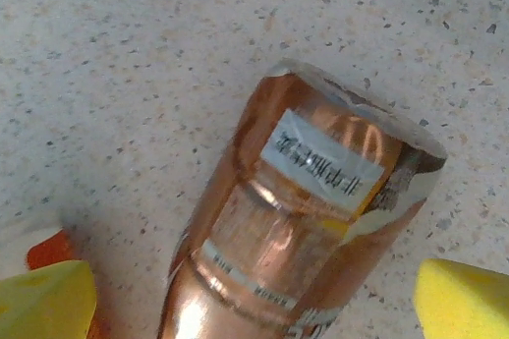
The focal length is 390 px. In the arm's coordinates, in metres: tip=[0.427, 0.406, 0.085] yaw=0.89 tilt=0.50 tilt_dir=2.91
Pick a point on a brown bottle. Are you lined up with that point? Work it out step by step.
Brown bottle: pixel (306, 222)
Where the gripper would land: (261, 266)
Offset right in the picture ~ 0.012 m
Offset up in the picture ~ 0.014 m
Picture right, in the arm's axes = (cos(yaw), sin(yaw)) = (cos(0.89), sin(0.89)) = (0.629, 0.777)
Picture up, in the arm's axes = (-sin(yaw), cos(yaw)) = (-0.777, 0.629)
Move = offset right * picture right + offset up * picture up = 0.012 * (0.629, 0.777) + 0.014 * (-0.777, 0.629) = (-0.003, 0.018) m
Goal = tip + move = (0.427, 0.406) + (-0.003, 0.018) = (0.424, 0.424) m
Length of the move = sqrt((-0.003)**2 + 0.018**2) = 0.018 m
Lined up (within 0.02 m)? 0.018 < 0.02, so yes
